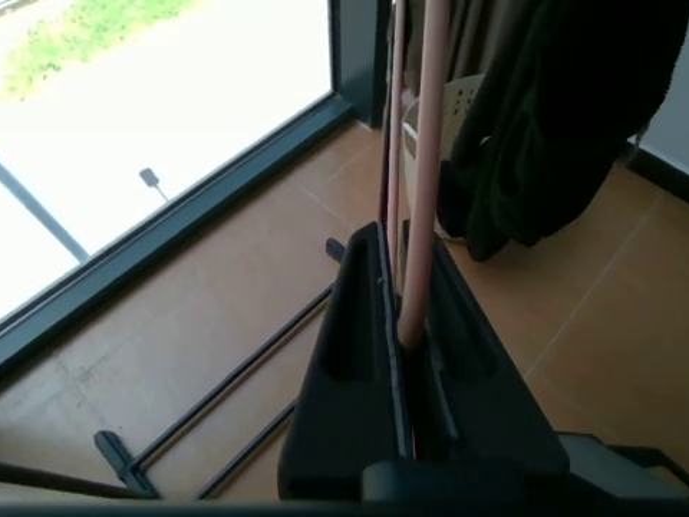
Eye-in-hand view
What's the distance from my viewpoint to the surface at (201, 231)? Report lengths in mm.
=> Approximately 1433 millimeters.
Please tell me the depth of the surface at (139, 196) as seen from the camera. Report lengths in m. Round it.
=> 1.35 meters, roughly.
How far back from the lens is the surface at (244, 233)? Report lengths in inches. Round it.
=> I'd say 56 inches.
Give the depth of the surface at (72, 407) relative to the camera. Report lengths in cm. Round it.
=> The depth is 118 centimeters.
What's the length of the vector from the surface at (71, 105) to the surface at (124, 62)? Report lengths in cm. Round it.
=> Looks like 15 centimeters.
